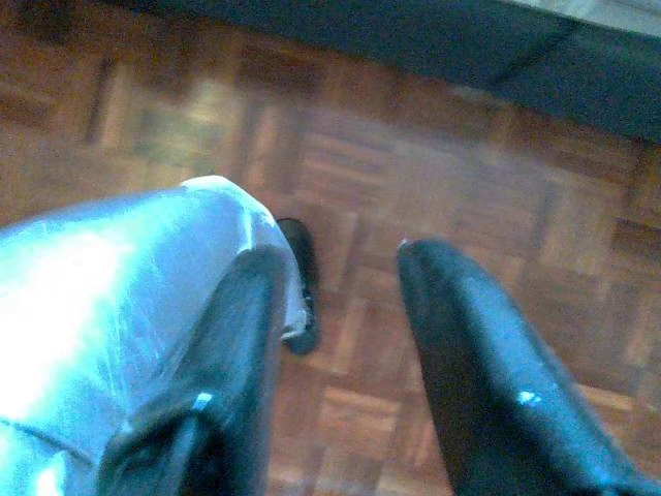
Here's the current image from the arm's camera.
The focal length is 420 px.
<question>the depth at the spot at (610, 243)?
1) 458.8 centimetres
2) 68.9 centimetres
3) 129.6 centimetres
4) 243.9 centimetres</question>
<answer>2</answer>
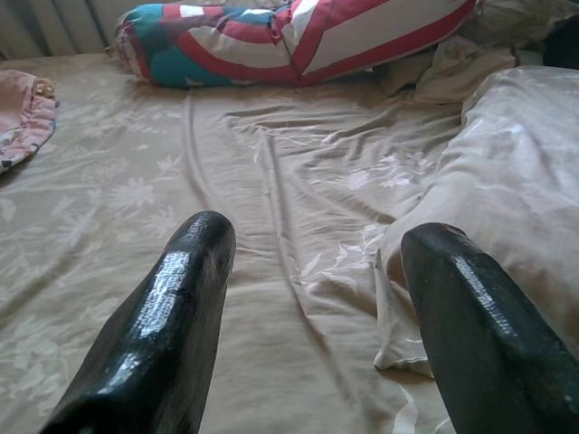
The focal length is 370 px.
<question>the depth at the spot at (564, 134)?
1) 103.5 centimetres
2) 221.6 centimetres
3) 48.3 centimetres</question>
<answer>3</answer>
